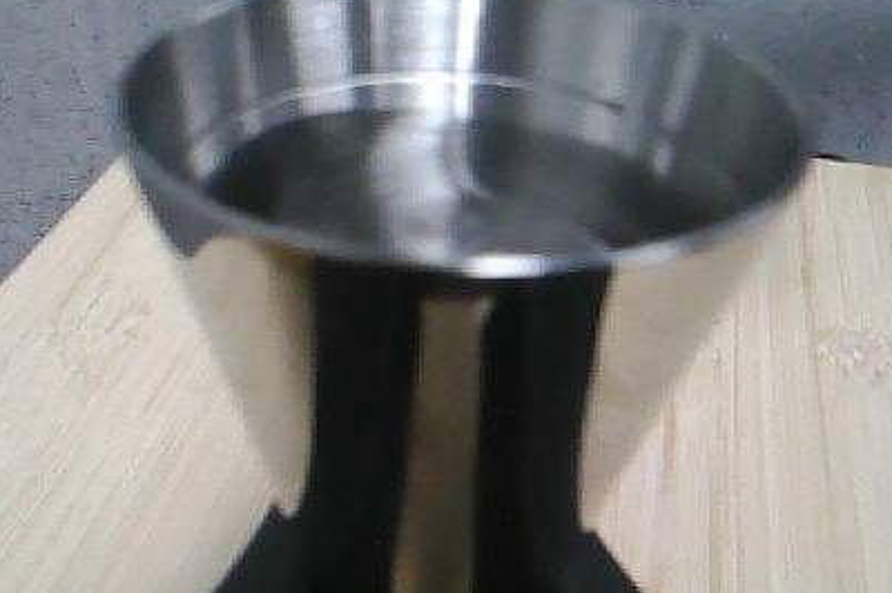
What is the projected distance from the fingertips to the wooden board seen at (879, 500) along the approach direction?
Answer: about 7.6cm
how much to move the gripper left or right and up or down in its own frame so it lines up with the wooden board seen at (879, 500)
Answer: right by 8.5cm / down by 4.3cm
